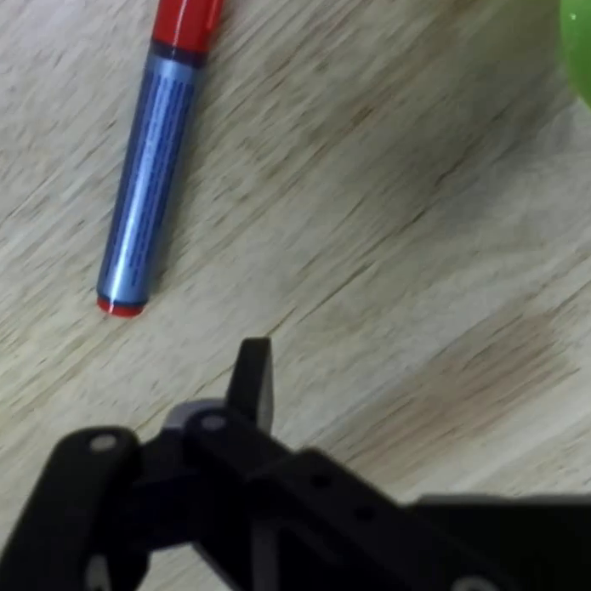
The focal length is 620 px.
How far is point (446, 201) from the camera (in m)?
0.234
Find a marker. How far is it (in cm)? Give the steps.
Position in the image: (139, 196)
Endpoints: (130, 138), (179, 149)
Span in pixels = √((179 − 130)² + (149 − 138)²) = 50 px
Actual span ≈ 1.6 cm
Distance from the camera = focal length × actual span / span in pixels = 620 × 1.6 / 50 = 19.8 cm
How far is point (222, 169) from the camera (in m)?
0.220
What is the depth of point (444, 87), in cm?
21.6
